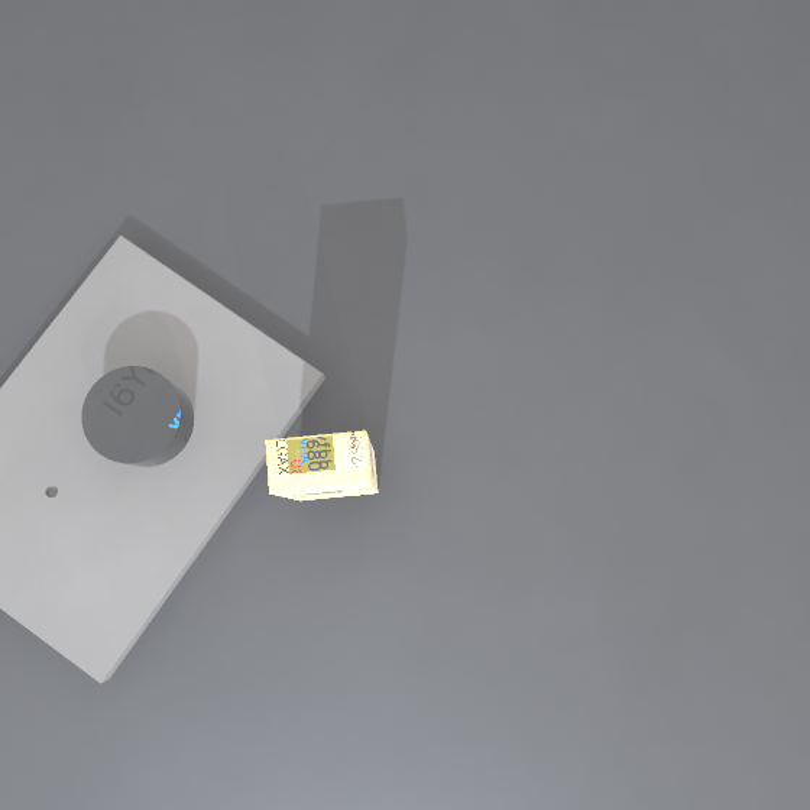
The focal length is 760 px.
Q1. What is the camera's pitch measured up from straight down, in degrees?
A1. 9 degrees

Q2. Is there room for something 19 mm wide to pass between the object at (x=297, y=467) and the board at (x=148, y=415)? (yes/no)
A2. no

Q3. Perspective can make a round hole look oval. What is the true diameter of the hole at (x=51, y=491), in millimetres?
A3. 5 mm

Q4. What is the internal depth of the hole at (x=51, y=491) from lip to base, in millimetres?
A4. 3 mm

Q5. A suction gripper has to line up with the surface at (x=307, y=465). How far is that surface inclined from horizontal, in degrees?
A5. 0 degrees

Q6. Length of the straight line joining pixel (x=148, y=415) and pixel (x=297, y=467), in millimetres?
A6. 87 mm

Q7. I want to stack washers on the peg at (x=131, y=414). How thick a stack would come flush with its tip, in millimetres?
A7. 20 mm

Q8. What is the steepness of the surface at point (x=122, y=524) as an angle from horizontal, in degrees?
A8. 0 degrees

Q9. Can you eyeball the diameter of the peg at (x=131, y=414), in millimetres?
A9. 39 mm

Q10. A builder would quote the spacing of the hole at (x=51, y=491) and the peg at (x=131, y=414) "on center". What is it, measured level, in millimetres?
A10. 49 mm

